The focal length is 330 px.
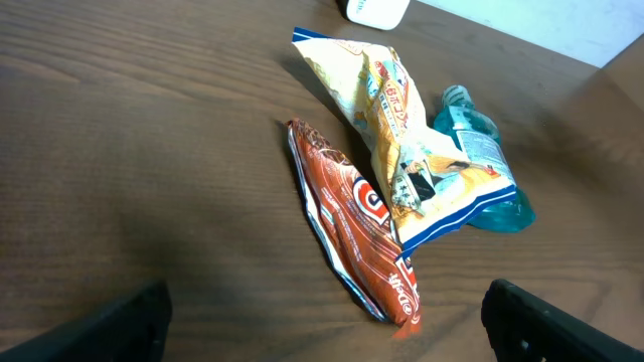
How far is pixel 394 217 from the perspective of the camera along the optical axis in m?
0.22

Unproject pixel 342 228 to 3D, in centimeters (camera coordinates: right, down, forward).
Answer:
(1.2, 3.1, 21.6)

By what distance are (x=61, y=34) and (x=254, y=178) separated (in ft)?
0.59

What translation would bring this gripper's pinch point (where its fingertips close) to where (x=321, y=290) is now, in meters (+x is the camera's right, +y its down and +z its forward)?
(-0.001, 0.036, 0.114)

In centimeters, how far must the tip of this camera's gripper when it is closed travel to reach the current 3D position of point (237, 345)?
10.5

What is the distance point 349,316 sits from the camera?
8.15 inches

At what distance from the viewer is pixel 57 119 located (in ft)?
0.67

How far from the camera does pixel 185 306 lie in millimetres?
174

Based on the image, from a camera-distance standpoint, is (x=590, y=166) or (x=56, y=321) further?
(x=590, y=166)

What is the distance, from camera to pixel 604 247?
14.66 inches

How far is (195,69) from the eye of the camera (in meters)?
0.27

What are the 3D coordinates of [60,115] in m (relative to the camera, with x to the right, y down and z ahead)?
(-0.167, -0.042, 0.205)

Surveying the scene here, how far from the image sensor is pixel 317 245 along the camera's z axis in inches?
8.92

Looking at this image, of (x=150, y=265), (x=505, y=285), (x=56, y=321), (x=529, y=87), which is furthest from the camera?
(x=529, y=87)

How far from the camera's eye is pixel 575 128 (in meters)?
0.54

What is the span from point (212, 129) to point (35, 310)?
0.15m

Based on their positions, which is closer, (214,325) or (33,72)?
(214,325)

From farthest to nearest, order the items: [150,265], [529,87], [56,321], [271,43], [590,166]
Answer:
[529,87] > [590,166] > [271,43] > [150,265] > [56,321]

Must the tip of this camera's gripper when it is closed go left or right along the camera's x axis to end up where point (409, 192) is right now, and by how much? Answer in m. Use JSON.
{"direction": "right", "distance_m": 0.058}

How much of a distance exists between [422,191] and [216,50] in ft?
0.72

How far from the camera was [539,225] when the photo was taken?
1.136ft

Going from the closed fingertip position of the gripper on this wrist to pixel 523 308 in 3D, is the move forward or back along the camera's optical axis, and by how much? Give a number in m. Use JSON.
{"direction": "back", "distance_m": 0.019}

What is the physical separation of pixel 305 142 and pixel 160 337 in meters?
0.16

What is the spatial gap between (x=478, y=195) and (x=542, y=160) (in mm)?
250

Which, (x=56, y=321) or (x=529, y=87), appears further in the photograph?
(x=529, y=87)

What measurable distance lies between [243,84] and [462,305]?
25.4cm

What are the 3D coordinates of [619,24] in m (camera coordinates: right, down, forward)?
(0.661, -0.352, 0.726)
